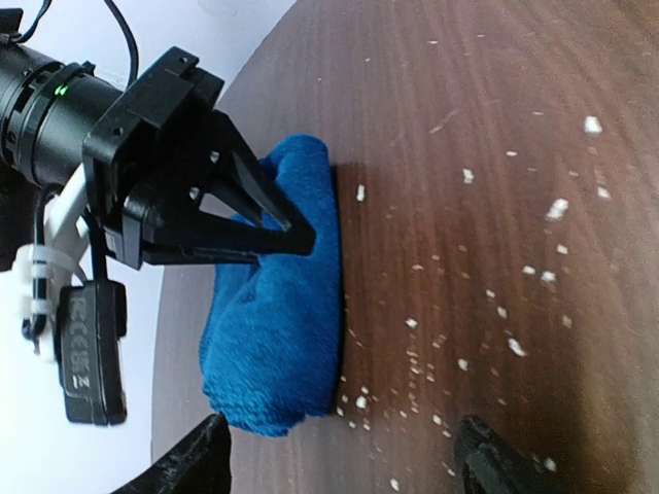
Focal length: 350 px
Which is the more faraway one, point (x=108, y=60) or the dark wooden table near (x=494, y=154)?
point (x=108, y=60)
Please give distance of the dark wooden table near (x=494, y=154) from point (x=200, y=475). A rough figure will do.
142mm
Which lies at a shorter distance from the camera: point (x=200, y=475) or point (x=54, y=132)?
point (x=200, y=475)
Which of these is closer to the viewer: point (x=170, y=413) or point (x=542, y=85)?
point (x=542, y=85)
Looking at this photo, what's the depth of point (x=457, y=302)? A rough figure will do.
121mm
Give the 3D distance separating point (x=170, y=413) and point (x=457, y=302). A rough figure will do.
417mm
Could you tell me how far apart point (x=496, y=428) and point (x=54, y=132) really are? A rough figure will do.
200mm
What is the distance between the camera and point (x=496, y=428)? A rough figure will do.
97mm
